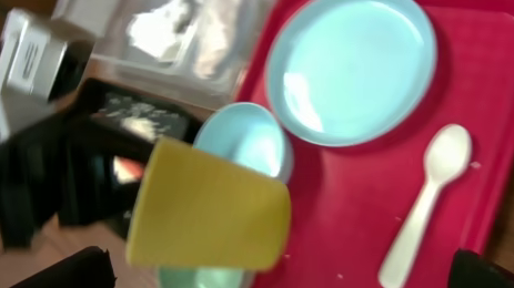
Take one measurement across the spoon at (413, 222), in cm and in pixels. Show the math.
Physical size: about 15.9 cm
Edge pixels: (382, 286), (462, 126)
Apparent size = sqrt((462 - 382)^2 + (286 - 126)^2) = 179 px
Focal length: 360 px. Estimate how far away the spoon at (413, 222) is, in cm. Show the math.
Distance = focal length * physical size / apparent size = 360 * 15.9 / 179 = 32.0 cm
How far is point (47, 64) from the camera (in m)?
0.207
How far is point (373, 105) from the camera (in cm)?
37.4
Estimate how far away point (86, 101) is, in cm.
63.0
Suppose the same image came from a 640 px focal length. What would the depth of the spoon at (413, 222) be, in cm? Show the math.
Distance = focal length * physical size / apparent size = 640 * 15.9 / 179 = 56.8 cm
